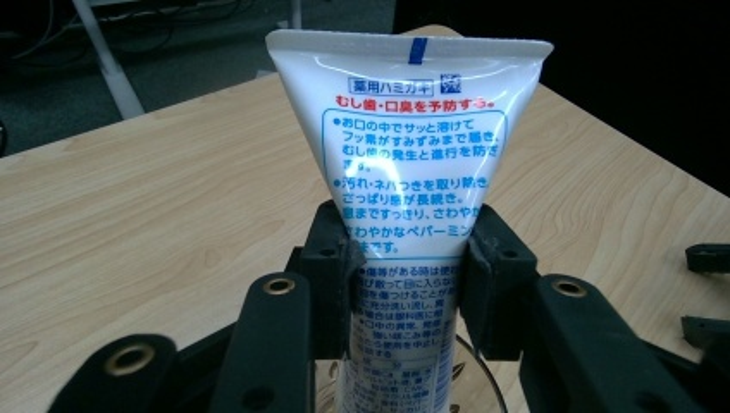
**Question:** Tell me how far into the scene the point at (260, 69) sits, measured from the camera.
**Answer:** 1.454 metres.

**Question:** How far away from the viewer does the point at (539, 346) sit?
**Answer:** 0.069 metres.

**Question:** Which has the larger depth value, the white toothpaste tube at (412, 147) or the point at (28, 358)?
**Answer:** The point at (28, 358).

